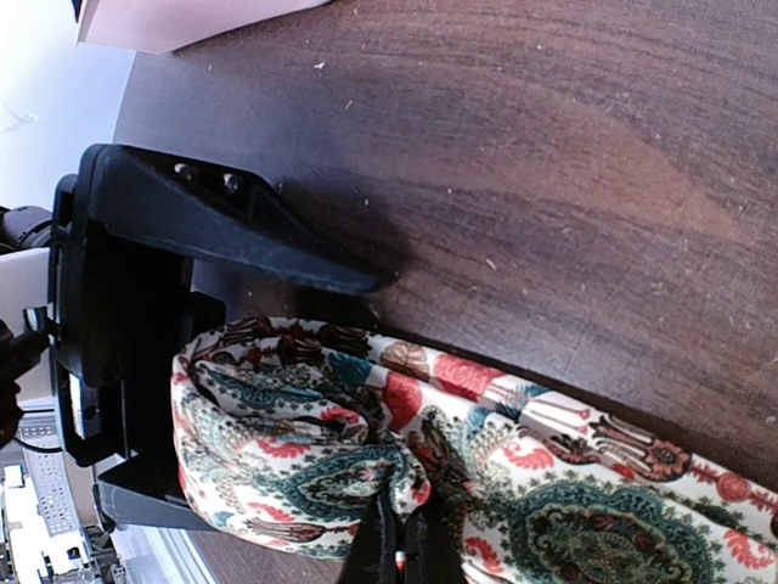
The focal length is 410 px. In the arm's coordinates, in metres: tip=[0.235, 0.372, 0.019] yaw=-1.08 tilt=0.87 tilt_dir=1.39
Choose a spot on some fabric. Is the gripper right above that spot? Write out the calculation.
Fabric: pixel (298, 414)
Spot straight below the gripper: (401, 510)
Offset right in the picture ≈ -0.013 m
Offset up in the picture ≈ 0.026 m
Picture right, in the arm's axes = (cos(yaw), sin(yaw)) = (cos(-1.08), sin(-1.08)) = (0.471, -0.882)
Picture up, in the arm's axes = (-sin(yaw), cos(yaw)) = (0.882, 0.471)
Move = offset right * picture right + offset up * picture up = -0.013 * (0.471, -0.882) + 0.026 * (0.882, 0.471) = (0.017, 0.024) m
Target = tip + move = (0.235, 0.372) + (0.017, 0.024) = (0.252, 0.396) m
Length of the move = sqrt(0.017^2 + 0.024^2) = 0.029 m
Lined up (within 0.02 m)? 0.029 >= 0.02, so no
